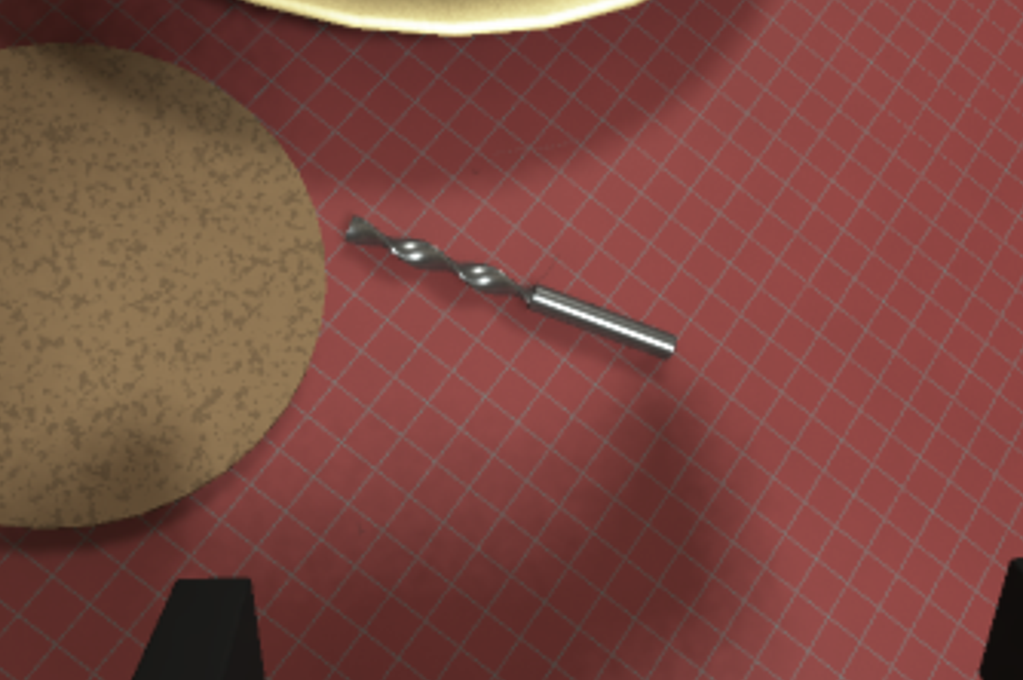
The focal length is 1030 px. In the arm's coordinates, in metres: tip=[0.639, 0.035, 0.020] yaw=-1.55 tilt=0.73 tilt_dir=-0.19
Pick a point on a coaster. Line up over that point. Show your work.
Coaster: at (56, 286)
Going straight down, the gripper lands at: (495, 618)
Error right in the image: about -0.084 m
Error up in the image: about 0.063 m
Image right, in the arm's axes = (cos(yaw), sin(yaw)) = (cos(-1.55), sin(-1.55)) = (0.021, -1.000)
Image up, in the arm's axes = (-sin(yaw), cos(yaw)) = (1.000, 0.021)
Move = error right * image right + error up * image up = -0.084 * (0.021, -1.000) + 0.063 * (1.000, 0.021) = (0.061, 0.085) m
New position = tip + move = (0.639, 0.035) + (0.061, 0.085) = (0.700, 0.120) m
Length of the move = sqrt(0.061^2 + 0.085^2) = 0.105 m
Lined up before the move (within 0.02 m)? 0.105 >= 0.02, so no
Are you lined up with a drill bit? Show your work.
Drill bit: at (534, 295)
Going straight down, the gripper lands at: (495, 618)
Error right in the image: about 0.009 m
Error up in the image: about 0.064 m
Image right, in the arm's axes = (cos(yaw), sin(yaw)) = (cos(-1.55), sin(-1.55)) = (0.021, -1.000)
Image up, in the arm's axes = (-sin(yaw), cos(yaw)) = (1.000, 0.021)
Move = error right * image right + error up * image up = 0.009 * (0.021, -1.000) + 0.064 * (1.000, 0.021) = (0.064, -0.008) m
New position = tip + move = (0.639, 0.035) + (0.064, -0.008) = (0.703, 0.027) m
Length of the move = sqrt(0.064^2 + (-0.008)^2) = 0.064 m
Lined up (within 0.02 m)? 0.064 >= 0.02, so no
